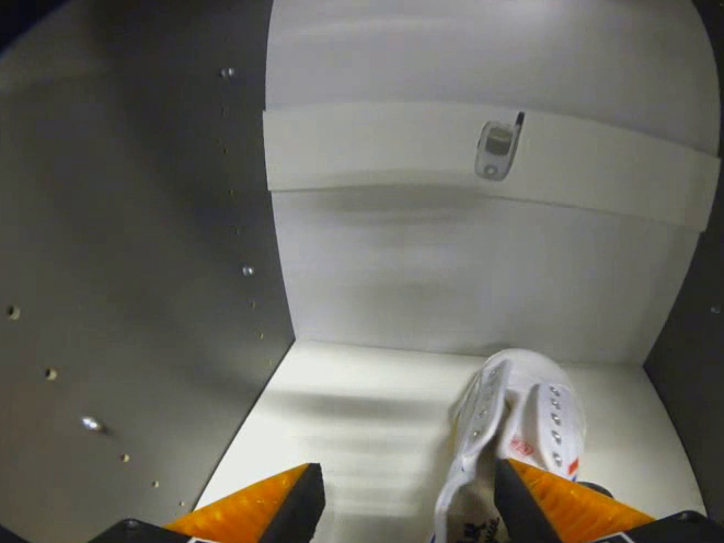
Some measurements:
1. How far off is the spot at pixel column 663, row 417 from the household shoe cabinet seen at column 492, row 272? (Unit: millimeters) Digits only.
208
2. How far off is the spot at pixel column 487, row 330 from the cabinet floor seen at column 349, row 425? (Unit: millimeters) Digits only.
145
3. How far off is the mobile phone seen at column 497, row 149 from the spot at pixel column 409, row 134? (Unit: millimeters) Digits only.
60
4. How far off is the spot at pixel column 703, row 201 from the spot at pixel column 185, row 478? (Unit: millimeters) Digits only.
423
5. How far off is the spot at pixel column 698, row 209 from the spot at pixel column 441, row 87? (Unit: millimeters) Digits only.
216
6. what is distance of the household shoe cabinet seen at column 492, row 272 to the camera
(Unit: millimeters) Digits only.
259
